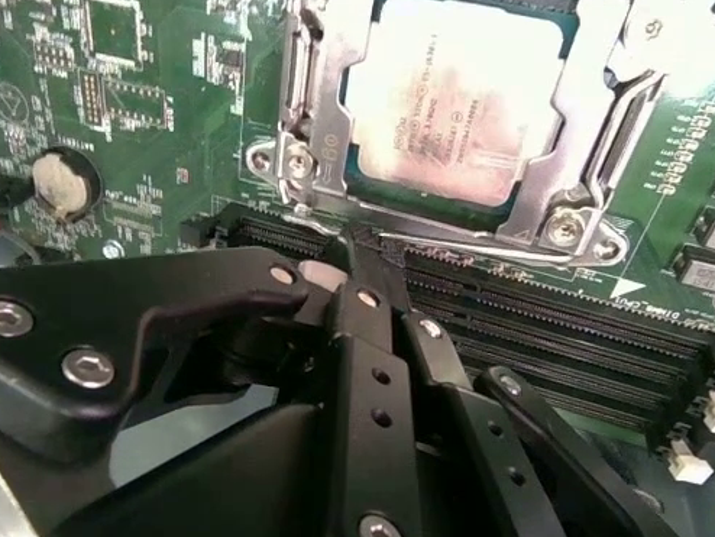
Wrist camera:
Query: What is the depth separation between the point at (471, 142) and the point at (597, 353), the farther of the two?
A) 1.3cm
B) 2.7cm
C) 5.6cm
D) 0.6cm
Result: B
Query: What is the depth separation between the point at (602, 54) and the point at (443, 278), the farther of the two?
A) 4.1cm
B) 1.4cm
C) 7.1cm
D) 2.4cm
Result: A
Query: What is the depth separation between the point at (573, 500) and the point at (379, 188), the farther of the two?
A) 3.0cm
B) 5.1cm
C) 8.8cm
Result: B
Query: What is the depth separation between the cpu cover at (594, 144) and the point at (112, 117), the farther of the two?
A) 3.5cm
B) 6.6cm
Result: A
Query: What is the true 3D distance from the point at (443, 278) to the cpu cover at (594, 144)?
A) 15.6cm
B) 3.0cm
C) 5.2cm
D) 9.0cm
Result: C
